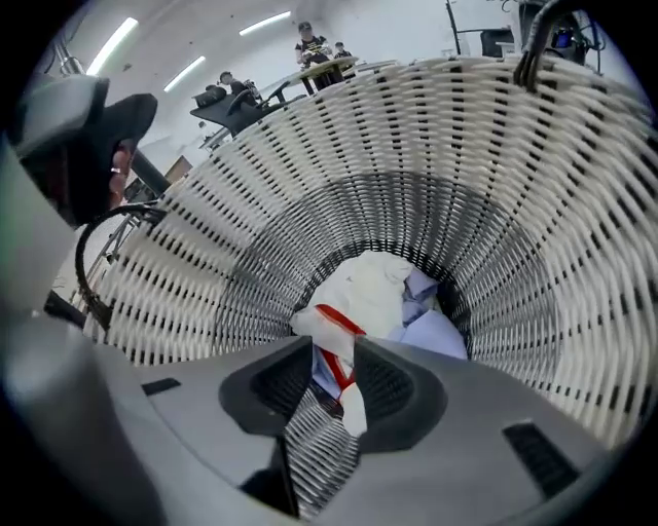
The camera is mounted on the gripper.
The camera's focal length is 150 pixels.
How far is the point at (463, 274) from me, looking through this camera (cm)?
=> Approximately 20.1 centimetres
Can you measure the point at (441, 344) to the point at (463, 274) (cm)?
=> Approximately 11.1 centimetres
Distance of the point at (200, 231) from the lens (cm)?
=> Approximately 16.4 centimetres
Checking: how far is the point at (441, 344) from my camera right now (cm)?
=> Approximately 18.0 centimetres
Is it the case that the point at (255, 235) lies farther from the camera than the point at (200, 223)? Yes or no?
=> Yes
What's the distance between the point at (333, 119) and the point at (462, 348) (cm)?
=> Approximately 36.4 centimetres
